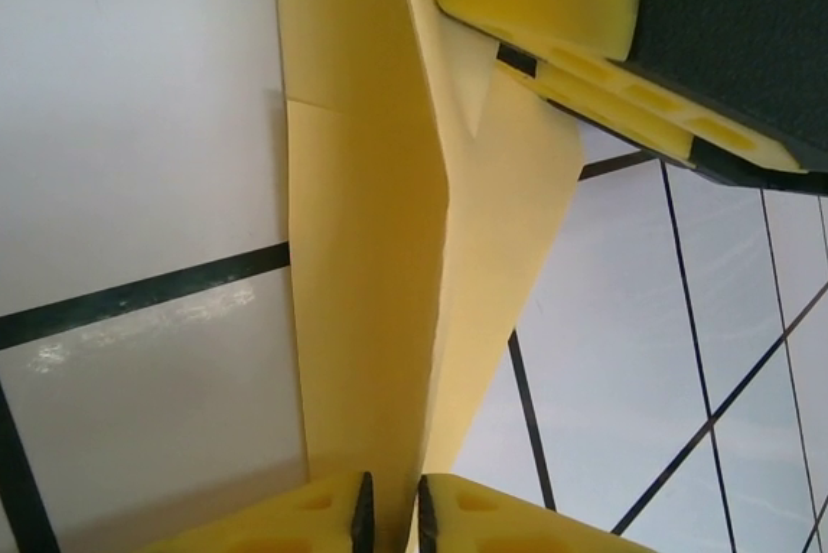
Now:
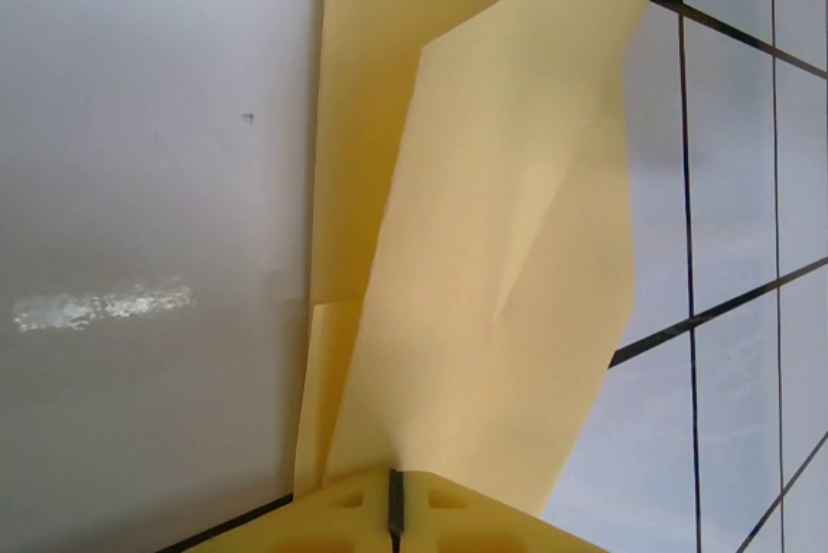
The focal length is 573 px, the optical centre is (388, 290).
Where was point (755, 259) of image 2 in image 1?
hidden
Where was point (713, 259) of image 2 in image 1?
hidden
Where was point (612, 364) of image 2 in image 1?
[580, 177]
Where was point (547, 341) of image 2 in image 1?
[506, 140]
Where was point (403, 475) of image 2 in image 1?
on the gripper
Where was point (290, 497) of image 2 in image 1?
on the gripper
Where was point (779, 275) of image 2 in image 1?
hidden
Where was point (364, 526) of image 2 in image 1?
on the gripper
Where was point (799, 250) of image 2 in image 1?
hidden
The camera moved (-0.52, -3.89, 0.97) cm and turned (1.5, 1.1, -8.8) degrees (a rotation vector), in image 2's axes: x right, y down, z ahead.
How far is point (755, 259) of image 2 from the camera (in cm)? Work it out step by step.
In image 1: hidden, so can't triangulate
Depth ~ 23.1 cm
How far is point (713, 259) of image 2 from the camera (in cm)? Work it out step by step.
In image 1: hidden, so can't triangulate
Depth ~ 19.9 cm
